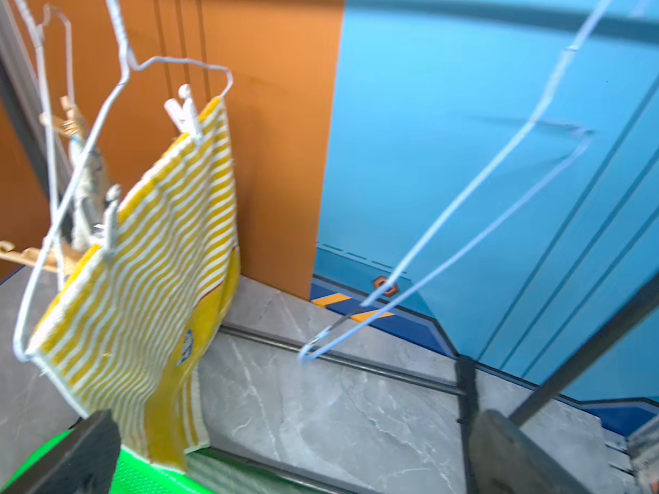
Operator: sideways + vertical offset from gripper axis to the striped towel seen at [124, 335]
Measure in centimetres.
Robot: left by 17.0 cm, down by 16.2 cm
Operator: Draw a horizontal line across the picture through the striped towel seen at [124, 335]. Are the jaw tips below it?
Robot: yes
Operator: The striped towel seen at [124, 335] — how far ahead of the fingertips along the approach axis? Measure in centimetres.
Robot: approx. 20.9 cm
